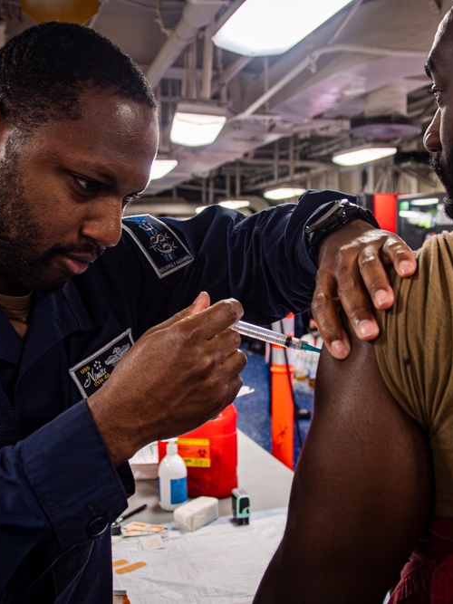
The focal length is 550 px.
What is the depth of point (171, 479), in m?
1.800
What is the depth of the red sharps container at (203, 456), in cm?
189.3
